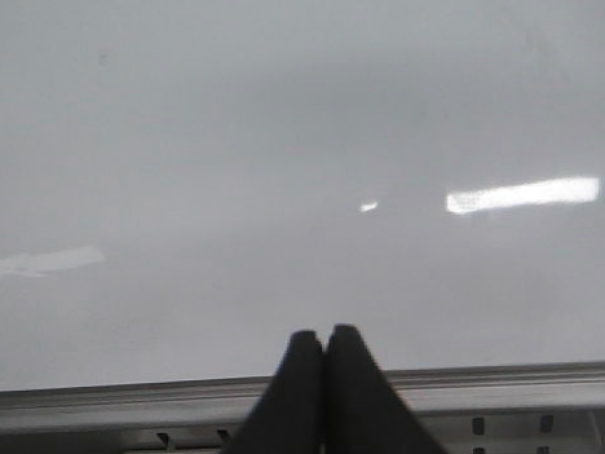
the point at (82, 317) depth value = 30.0 centimetres
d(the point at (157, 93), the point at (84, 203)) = 6.1 centimetres
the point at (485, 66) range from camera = 25.5 centimetres
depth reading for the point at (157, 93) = 28.5 centimetres
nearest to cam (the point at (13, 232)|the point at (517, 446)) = the point at (13, 232)
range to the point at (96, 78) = 28.9 centimetres
